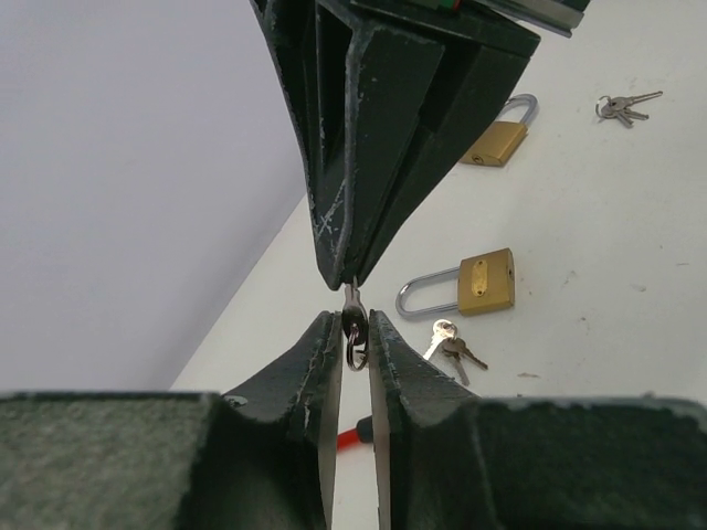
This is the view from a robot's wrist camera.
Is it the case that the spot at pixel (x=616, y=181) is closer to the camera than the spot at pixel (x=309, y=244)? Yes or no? yes
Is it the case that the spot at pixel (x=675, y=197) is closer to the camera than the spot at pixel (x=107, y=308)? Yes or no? yes
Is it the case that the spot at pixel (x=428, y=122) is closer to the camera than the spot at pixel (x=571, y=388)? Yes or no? yes
